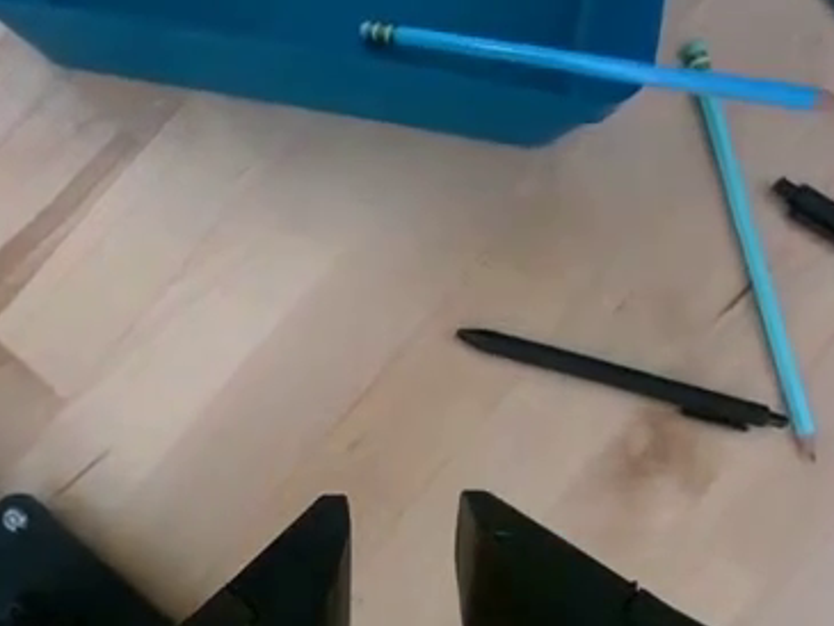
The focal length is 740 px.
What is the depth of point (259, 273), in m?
0.322
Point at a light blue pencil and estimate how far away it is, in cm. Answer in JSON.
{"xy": [693, 53], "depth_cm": 32.1}
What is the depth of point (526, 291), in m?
0.322
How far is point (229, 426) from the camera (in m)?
0.321
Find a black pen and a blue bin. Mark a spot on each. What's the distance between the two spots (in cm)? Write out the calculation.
Black pen: at (709, 407), depth ≈ 31.4 cm
Blue bin: at (277, 60), depth ≈ 26.8 cm
Gap in the image plane ≈ 22.2 cm
Depth gap = 31.4 - 26.8 = 4.6 cm
Distance = √(gap in the image plane² + depth gap²) = √(22.2² + 4.6²) = 22.7 cm
